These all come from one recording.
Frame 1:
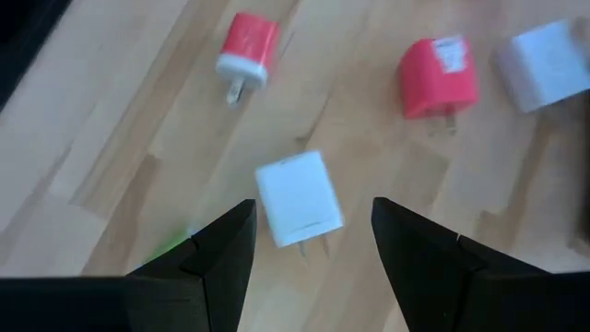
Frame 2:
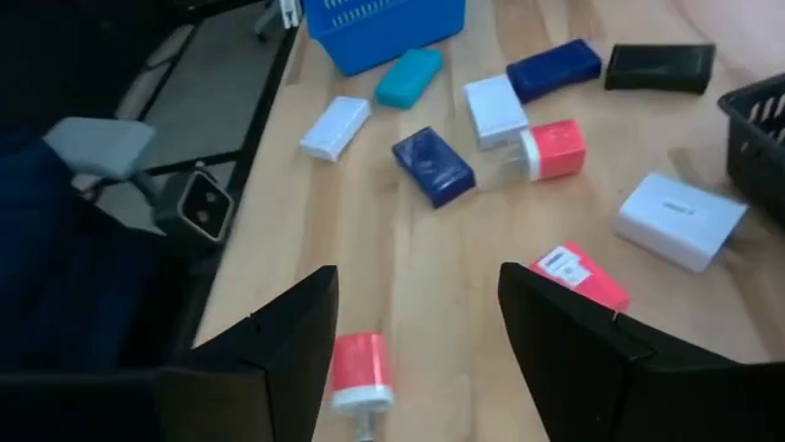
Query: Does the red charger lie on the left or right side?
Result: Right.
